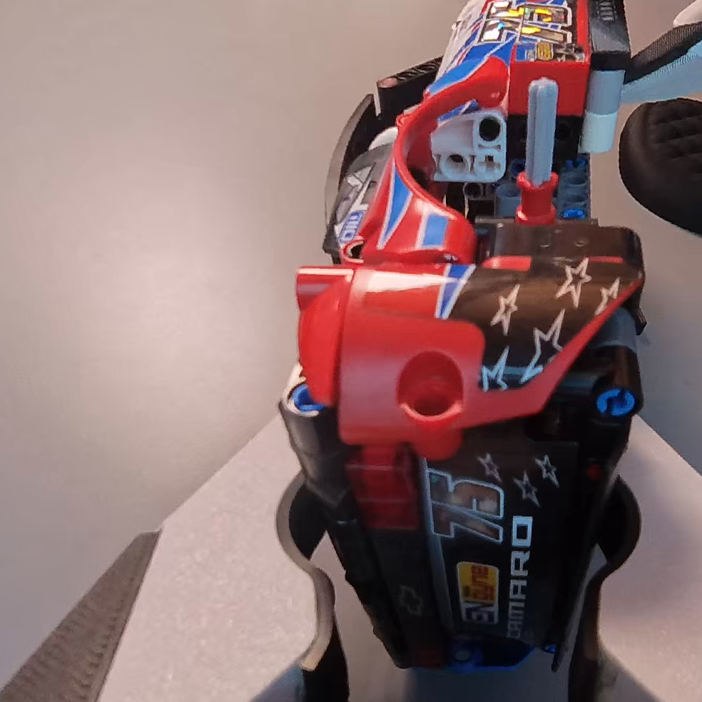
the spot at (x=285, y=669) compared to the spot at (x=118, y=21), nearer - the spot at (x=285, y=669)
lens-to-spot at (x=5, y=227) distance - 269 mm
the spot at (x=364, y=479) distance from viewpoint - 87 mm
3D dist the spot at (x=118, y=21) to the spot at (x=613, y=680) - 429 mm
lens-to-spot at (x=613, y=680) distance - 58 mm
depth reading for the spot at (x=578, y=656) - 66 mm
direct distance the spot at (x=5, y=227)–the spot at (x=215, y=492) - 210 mm
